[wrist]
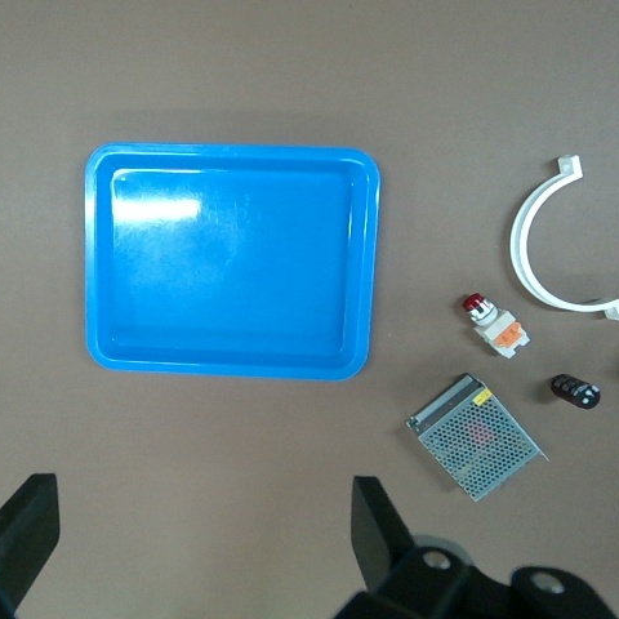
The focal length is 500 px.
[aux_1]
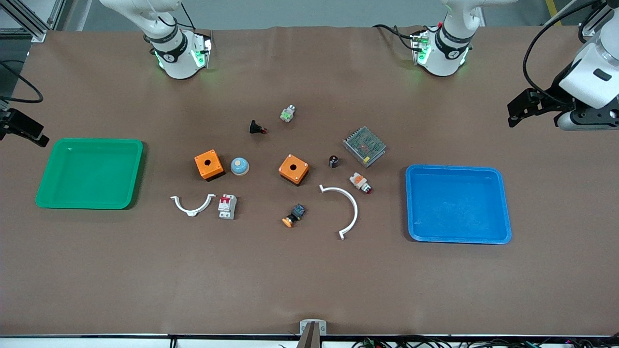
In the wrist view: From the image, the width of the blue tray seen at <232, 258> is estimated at 33.5 centimeters.
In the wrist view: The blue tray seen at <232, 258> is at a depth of 60.3 centimeters.
